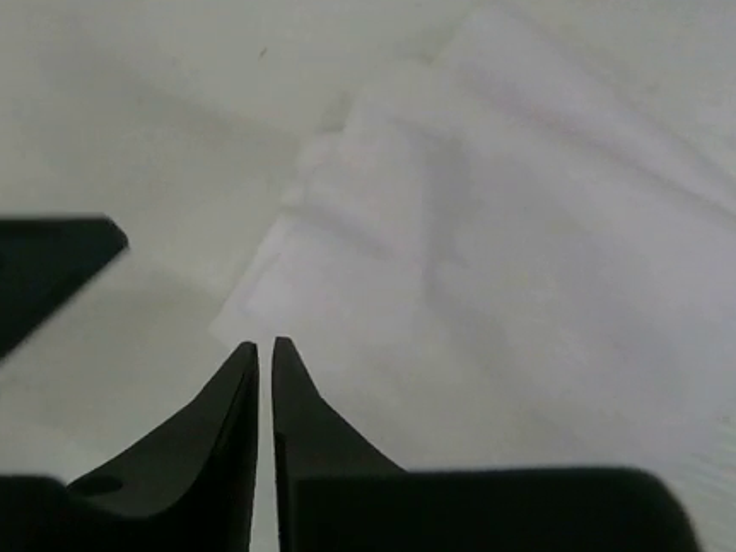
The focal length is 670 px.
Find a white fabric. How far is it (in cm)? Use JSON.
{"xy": [499, 287], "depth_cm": 26.2}
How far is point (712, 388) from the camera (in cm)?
22.3
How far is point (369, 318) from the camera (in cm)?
28.7
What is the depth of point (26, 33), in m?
0.425
